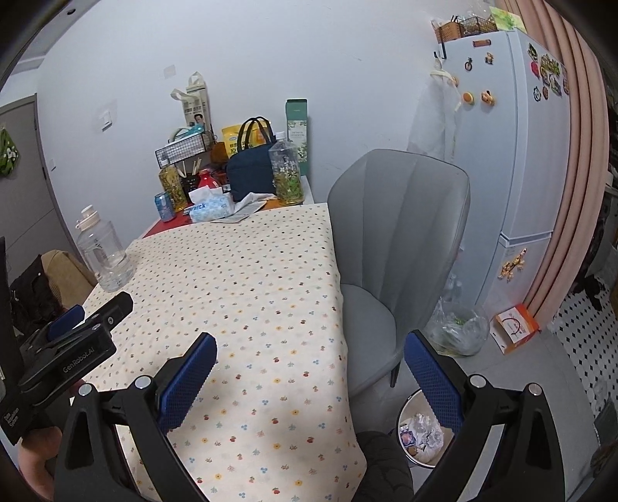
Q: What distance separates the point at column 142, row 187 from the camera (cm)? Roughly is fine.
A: 104 centimetres.
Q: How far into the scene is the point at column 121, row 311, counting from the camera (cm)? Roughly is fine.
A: 14 centimetres.
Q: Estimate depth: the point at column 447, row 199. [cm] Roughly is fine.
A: 45 centimetres.
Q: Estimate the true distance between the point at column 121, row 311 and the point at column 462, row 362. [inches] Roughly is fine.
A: 50 inches.
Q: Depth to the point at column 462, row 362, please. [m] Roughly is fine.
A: 0.91 metres.
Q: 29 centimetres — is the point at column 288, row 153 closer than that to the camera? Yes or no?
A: No.
